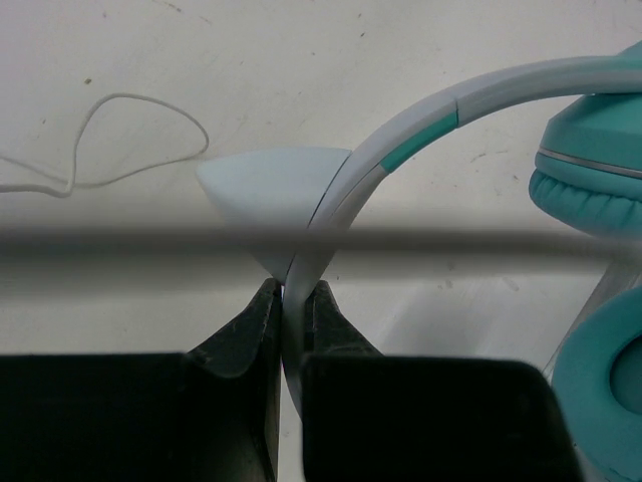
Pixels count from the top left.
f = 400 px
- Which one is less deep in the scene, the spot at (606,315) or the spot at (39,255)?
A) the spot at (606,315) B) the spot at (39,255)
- A
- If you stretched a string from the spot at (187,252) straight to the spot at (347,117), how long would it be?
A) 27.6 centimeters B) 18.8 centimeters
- B
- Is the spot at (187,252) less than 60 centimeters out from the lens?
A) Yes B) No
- A
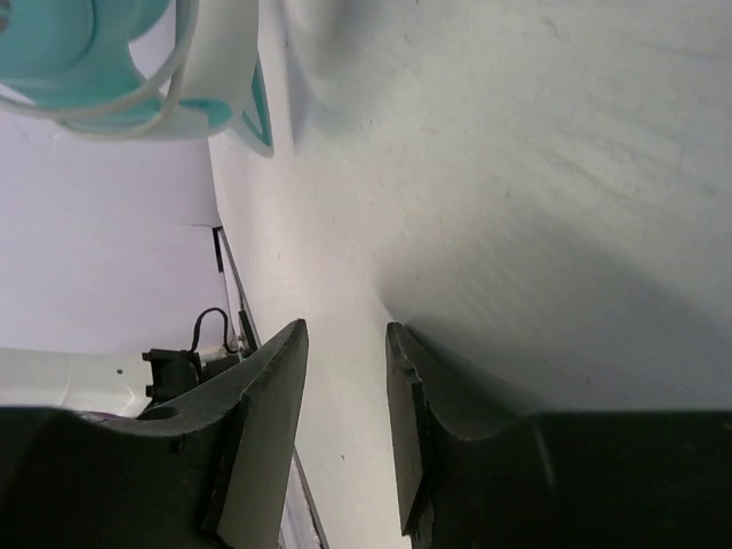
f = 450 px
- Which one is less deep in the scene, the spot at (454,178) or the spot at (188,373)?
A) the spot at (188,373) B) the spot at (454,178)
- B
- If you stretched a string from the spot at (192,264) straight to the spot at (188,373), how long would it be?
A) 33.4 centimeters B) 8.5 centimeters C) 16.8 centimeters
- A
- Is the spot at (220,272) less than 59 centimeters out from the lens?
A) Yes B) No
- B
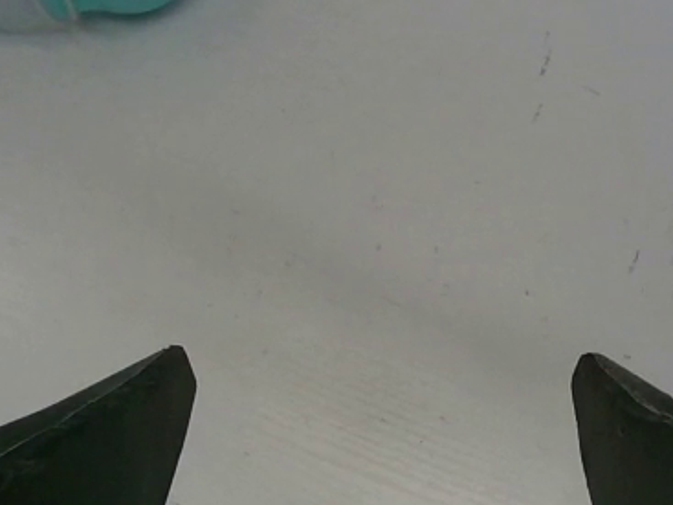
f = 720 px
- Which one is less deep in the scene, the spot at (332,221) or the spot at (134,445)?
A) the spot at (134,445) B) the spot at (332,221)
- A
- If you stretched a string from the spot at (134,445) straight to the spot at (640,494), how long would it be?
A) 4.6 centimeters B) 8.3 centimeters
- B
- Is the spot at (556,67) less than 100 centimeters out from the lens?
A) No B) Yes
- B
